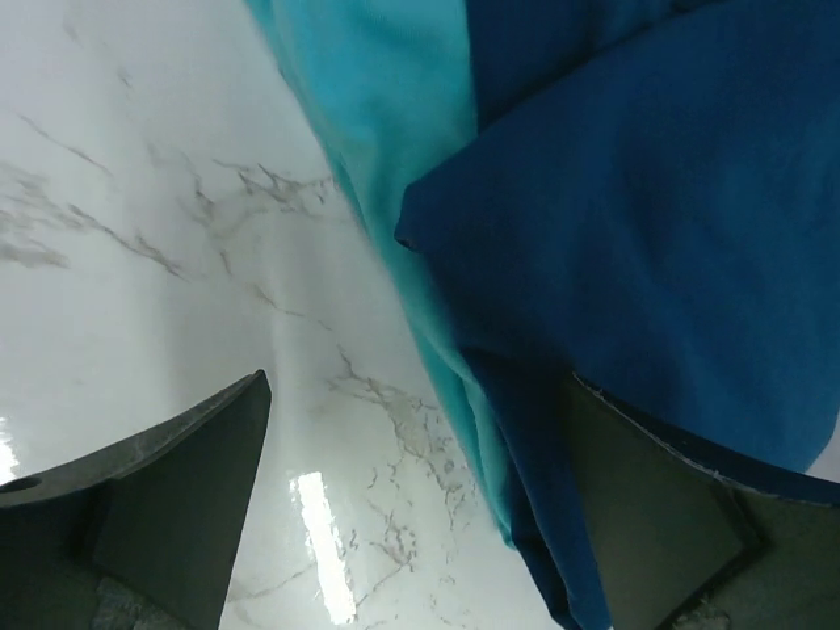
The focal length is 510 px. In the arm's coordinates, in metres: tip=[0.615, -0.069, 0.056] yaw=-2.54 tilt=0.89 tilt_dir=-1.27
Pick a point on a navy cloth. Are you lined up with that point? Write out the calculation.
Navy cloth: at (656, 198)
Spot straight below the gripper: (384, 375)
Error right in the picture ≈ 0.074 m
Error up in the picture ≈ 0.056 m
Picture right, in the arm's axes = (cos(yaw), sin(yaw)) = (cos(-2.54), sin(-2.54)) = (-0.824, -0.566)
Picture up, in the arm's axes = (-sin(yaw), cos(yaw)) = (0.566, -0.824)
Move = error right × picture right + error up × picture up = 0.074 × (-0.824, -0.566) + 0.056 × (0.566, -0.824) = (-0.029, -0.088) m
New position = tip + move = (0.615, -0.069) + (-0.029, -0.088) = (0.586, -0.157) m
Length of the move = √((-0.029)² + (-0.088)²) = 0.093 m
Lined up (within 0.02 m)? 0.093 ≥ 0.02, so no
